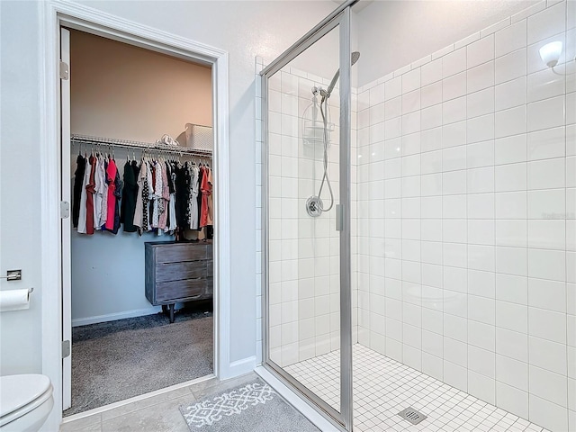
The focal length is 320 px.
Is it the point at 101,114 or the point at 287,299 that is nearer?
the point at 287,299

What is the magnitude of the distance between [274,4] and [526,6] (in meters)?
1.56

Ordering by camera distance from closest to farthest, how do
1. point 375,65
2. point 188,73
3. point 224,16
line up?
point 224,16, point 375,65, point 188,73

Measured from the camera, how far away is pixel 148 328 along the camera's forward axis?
3055 millimetres

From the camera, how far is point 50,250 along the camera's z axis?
5.26 ft

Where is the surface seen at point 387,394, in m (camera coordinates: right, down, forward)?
(0.62, 1.11, 1.97)

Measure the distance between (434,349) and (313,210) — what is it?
1259 mm

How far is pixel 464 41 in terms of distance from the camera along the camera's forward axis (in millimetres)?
1974

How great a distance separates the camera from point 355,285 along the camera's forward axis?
2.43 m

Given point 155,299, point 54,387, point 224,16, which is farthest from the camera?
point 155,299

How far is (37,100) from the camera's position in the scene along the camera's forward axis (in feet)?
5.14

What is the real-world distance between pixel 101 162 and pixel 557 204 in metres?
3.45

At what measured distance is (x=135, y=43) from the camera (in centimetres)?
192

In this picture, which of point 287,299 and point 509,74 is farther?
point 287,299

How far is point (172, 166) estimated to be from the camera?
336 cm

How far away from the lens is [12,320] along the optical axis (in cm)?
153

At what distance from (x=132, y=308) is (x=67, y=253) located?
1881 millimetres

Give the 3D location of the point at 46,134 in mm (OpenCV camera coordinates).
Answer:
(-1211, -408, 1584)

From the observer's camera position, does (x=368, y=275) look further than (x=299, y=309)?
Yes

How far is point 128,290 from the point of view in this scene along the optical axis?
11.0 ft

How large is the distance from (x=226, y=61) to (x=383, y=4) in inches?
56.2

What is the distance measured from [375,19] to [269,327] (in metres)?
2.58

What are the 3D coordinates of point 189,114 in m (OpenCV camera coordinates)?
(-1.15, -1.19, 3.70)
